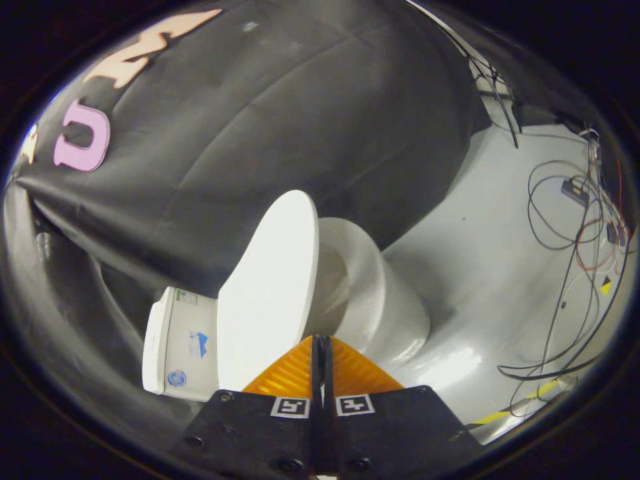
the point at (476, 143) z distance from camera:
59 centimetres
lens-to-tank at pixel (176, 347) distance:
34 centimetres
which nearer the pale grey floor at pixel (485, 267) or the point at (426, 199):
the pale grey floor at pixel (485, 267)
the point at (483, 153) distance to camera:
55 centimetres
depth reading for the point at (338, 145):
48 centimetres
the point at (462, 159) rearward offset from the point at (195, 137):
14 centimetres
